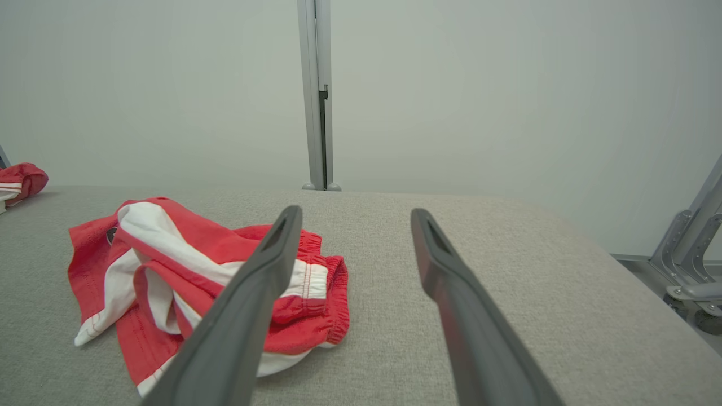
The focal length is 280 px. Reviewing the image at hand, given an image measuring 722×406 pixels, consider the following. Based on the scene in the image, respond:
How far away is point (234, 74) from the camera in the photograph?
2.119 feet

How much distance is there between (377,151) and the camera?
0.721 m

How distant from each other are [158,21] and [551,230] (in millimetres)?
881

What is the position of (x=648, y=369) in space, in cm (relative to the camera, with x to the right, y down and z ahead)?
(22.6, 13.2, 19.9)

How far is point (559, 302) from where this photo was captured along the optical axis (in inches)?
10.06

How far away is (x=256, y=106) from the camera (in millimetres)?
678

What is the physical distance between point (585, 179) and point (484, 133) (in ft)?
0.983

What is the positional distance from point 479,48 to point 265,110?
0.511m

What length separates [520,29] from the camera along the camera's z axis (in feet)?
1.857

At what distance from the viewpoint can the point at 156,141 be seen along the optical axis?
0.738 m

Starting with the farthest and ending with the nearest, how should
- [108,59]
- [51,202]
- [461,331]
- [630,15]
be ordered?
[108,59] → [630,15] → [51,202] → [461,331]

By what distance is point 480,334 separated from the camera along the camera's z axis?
0.204 ft

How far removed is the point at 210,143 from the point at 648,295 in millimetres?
874

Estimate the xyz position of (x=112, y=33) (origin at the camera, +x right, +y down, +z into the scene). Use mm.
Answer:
(-587, -395, 620)

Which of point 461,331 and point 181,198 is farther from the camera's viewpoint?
point 181,198

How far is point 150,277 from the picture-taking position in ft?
0.587

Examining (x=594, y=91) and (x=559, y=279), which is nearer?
(x=559, y=279)

